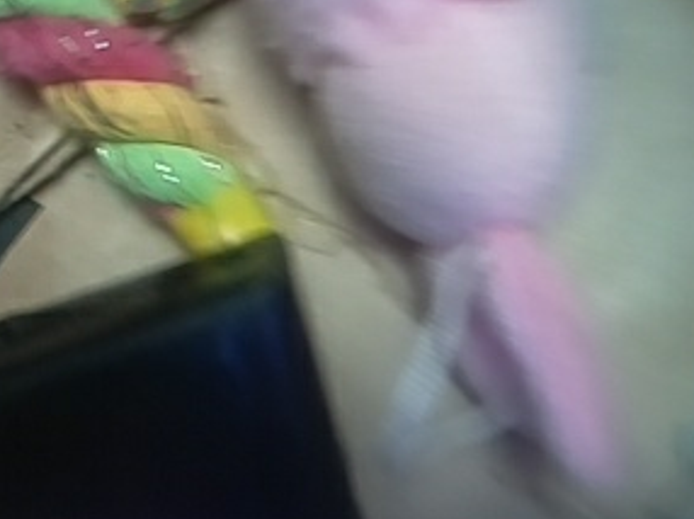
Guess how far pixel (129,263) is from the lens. Around 12.1 centimetres
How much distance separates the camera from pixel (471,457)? Around 11.8 centimetres
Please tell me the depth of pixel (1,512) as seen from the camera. Around 9.6 centimetres
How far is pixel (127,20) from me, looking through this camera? Around 11.5 centimetres
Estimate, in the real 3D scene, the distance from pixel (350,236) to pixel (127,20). Around 4.3 centimetres
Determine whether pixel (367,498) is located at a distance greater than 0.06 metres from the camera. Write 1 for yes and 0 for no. 1
